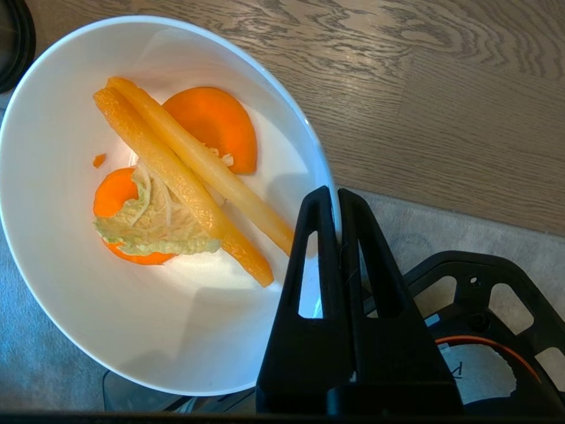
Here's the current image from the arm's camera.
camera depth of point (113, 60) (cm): 12.0
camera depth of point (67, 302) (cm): 14.0
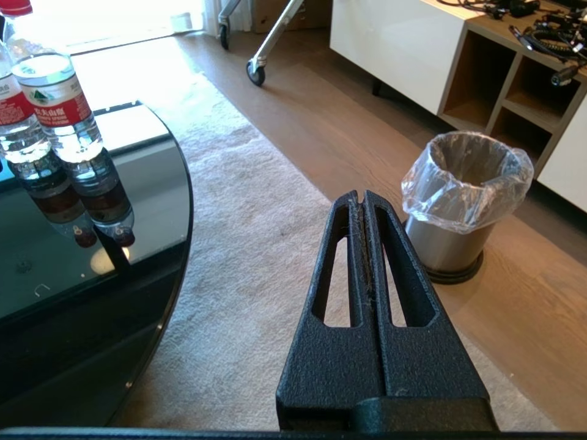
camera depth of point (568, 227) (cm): 108.4
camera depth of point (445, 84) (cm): 121.8
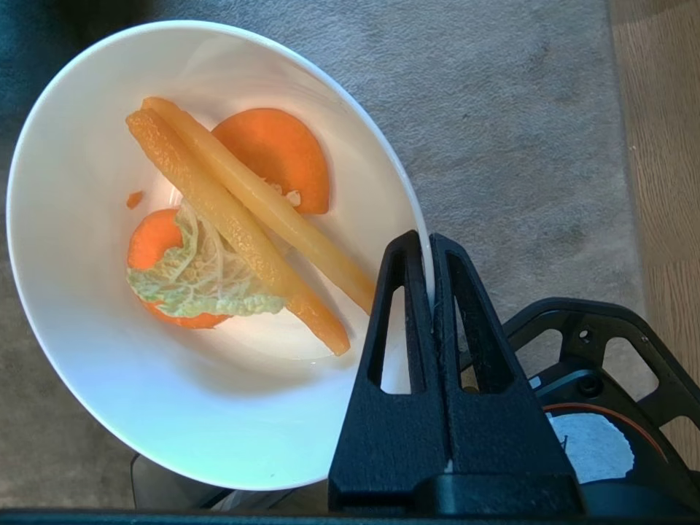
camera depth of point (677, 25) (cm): 61.0
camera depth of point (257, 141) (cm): 13.4
